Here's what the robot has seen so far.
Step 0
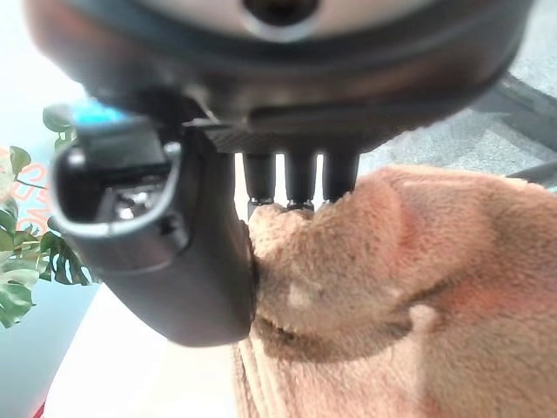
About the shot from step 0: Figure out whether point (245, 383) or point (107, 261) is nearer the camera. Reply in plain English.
For point (107, 261) versus point (245, 383), closer to the camera is point (107, 261).
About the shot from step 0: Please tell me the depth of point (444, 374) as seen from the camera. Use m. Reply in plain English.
From where the picture was taken, point (444, 374) is about 0.085 meters away.
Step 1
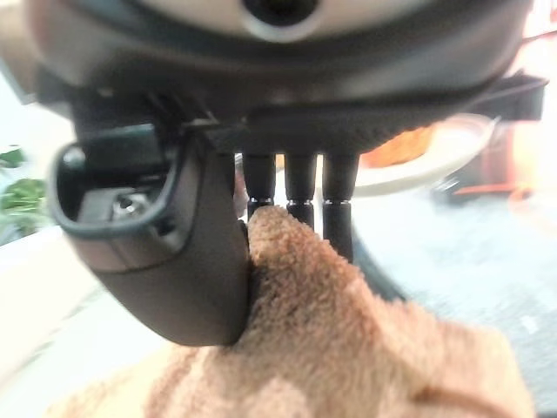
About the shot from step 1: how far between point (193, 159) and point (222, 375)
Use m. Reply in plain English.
Going straight from point (193, 159) to point (222, 375) covers 0.074 meters.
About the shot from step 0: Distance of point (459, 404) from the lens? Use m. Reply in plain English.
The range from the camera to point (459, 404) is 0.083 meters.
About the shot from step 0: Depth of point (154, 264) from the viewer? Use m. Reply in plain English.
Point (154, 264) appears at a camera distance of 0.063 meters.
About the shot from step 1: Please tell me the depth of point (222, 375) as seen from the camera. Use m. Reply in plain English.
The z-distance from the camera to point (222, 375) is 0.090 meters.
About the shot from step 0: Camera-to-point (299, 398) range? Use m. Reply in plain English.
The z-distance from the camera to point (299, 398) is 0.089 meters.
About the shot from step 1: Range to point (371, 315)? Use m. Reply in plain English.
Along the camera's viewing axis, point (371, 315) is 0.089 meters out.
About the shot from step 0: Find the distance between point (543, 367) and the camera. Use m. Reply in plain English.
From the lens, point (543, 367) is about 0.079 meters away.
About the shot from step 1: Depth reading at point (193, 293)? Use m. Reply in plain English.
Measured from the camera, point (193, 293) is 0.069 meters away.
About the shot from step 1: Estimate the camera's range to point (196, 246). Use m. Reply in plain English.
Looking through the camera, point (196, 246) is about 0.062 meters away.
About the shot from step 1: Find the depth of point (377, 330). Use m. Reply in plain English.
Measured from the camera, point (377, 330) is 0.087 meters away.
